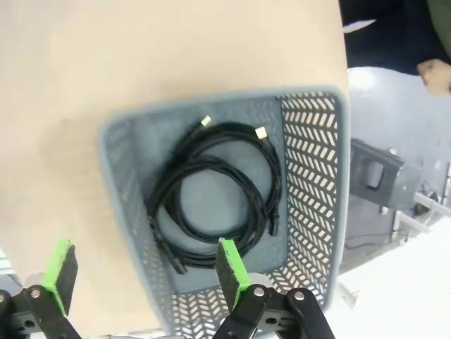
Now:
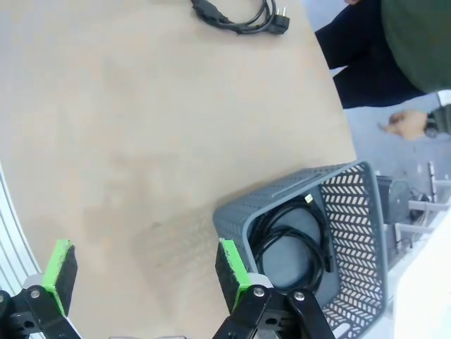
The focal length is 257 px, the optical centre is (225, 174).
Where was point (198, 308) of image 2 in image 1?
[99, 229]
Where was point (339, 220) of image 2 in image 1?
[296, 173]
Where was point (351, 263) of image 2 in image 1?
[302, 234]
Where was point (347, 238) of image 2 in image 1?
[302, 199]
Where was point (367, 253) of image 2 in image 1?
[320, 228]
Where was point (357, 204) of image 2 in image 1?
[319, 156]
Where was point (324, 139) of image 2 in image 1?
[305, 67]
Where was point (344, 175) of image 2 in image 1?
[311, 112]
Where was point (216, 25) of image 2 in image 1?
out of view
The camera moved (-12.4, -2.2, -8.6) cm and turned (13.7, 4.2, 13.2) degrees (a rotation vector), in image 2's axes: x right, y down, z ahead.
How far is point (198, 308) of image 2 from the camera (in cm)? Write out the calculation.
In image 1: (99, 229)
Lens distortion: too large to triangulate
Depth: about 36.2 cm
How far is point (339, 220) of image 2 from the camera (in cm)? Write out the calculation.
In image 1: (296, 173)
Lens distortion: too large to triangulate
Depth: about 41.7 cm
